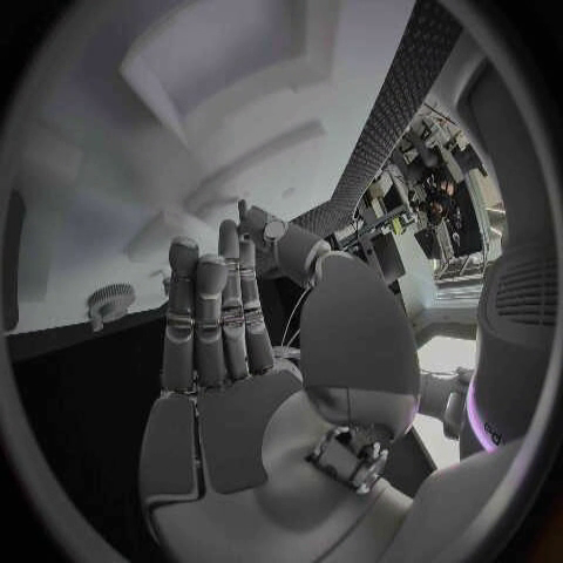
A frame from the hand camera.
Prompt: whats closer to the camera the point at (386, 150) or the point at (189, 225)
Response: The point at (189, 225)

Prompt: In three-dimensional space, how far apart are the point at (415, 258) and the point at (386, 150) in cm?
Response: 420.3 cm

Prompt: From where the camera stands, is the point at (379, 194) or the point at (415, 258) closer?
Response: The point at (379, 194)

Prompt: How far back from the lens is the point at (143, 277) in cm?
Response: 14.7 cm

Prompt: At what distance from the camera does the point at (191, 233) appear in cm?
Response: 13.0 cm

